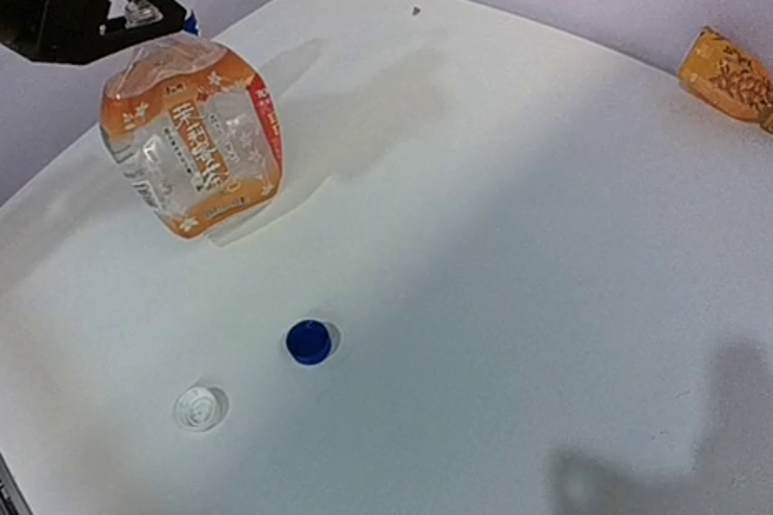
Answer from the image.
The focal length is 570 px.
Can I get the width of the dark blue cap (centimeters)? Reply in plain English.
Roughly 3.2 centimetres.
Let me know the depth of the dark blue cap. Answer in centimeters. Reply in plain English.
Approximately 39.9 centimetres.
